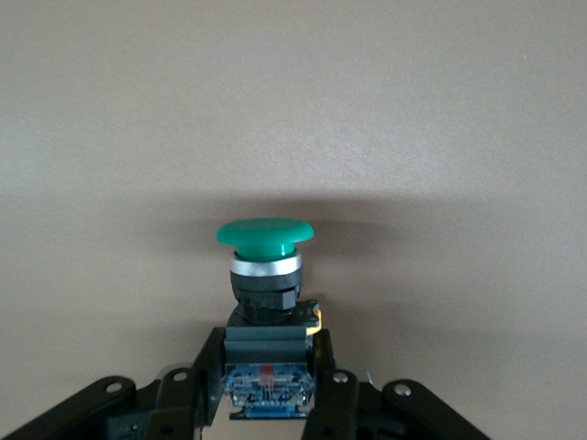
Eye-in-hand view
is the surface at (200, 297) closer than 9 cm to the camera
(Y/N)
N.
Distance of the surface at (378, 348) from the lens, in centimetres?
Around 17.5 cm.
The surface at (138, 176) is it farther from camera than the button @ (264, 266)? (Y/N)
Y.
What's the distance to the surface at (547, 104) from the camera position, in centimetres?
Around 15.7 cm.
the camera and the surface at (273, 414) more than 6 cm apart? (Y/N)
Y.
